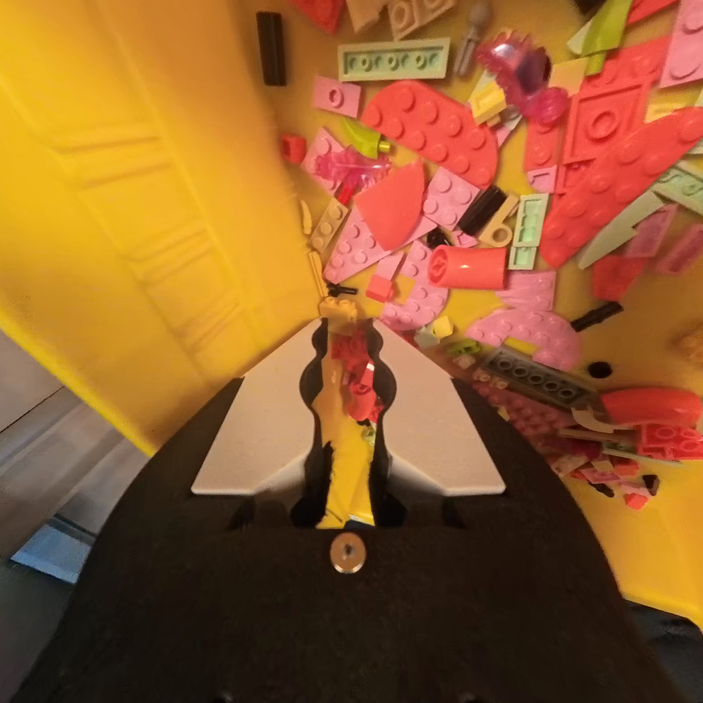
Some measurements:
Find the distance between the point at (236, 67) and the point at (533, 320). Use metres. Digits only. 0.138
Say which is nearer to the lens: the point at (505, 4) or the point at (258, 144). point at (505, 4)
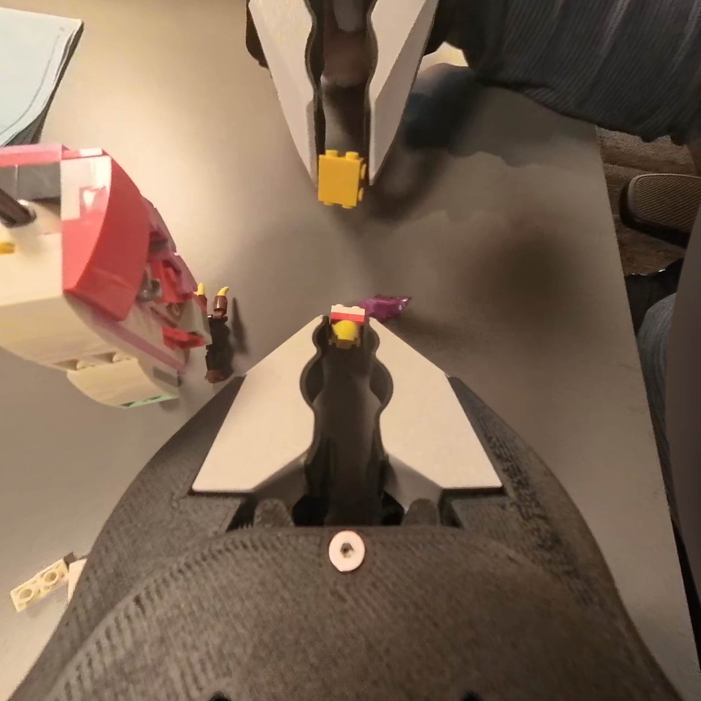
Find the distance between the point at (618, 1) and the point at (559, 389). Use metres. Digits only. 0.228
Say which is nearer to the lens: the point at (151, 31) or the point at (392, 299). point at (392, 299)
